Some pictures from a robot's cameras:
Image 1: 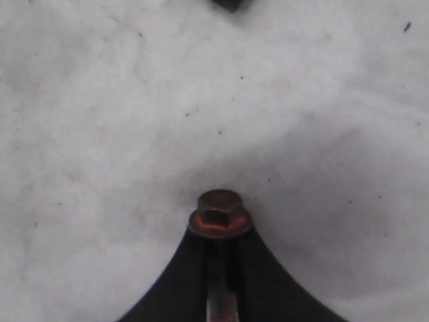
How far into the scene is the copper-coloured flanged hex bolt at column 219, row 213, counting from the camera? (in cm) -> I'd estimate 10.5 cm.
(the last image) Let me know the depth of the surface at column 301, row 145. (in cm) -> That's 11.3 cm.
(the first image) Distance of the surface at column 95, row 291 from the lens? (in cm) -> 13.1 cm from the camera.
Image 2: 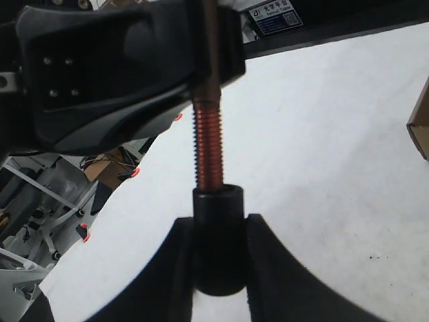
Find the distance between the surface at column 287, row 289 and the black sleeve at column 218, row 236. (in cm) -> It comes to 3.4 cm.
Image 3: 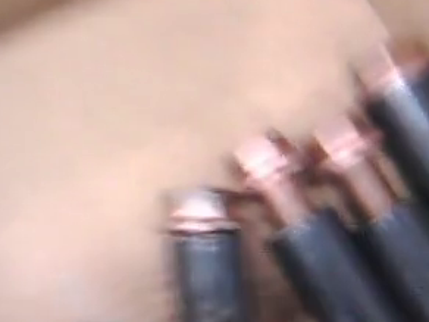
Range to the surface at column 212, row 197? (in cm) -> Its depth is about 18.2 cm.
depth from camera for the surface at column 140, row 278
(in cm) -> That's 19.2 cm.
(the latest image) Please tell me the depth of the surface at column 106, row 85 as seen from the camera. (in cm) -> Roughly 19.8 cm from the viewpoint.
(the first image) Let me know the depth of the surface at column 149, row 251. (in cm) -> The camera is 12.6 cm from the surface at column 149, row 251.
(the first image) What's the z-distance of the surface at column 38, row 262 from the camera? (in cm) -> It's roughly 12.8 cm from the lens.
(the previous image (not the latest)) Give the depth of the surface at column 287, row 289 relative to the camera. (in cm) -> That's 7.6 cm.
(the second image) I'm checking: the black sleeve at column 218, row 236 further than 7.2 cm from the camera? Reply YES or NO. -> YES
